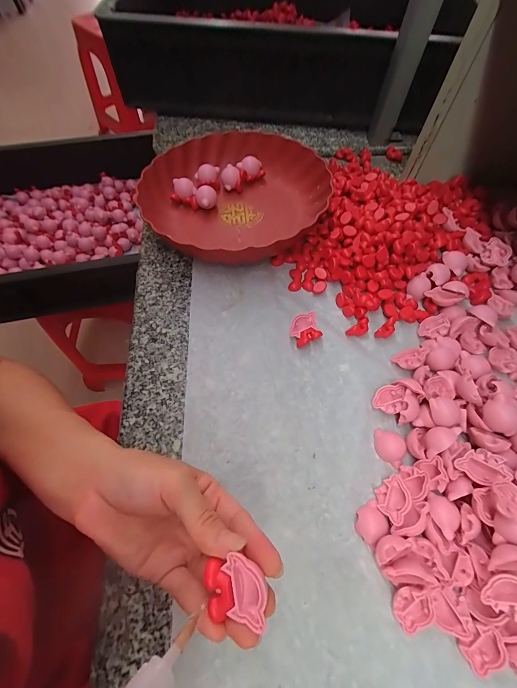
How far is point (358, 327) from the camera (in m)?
0.344
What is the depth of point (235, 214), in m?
0.383
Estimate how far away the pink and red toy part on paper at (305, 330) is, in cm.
34.6
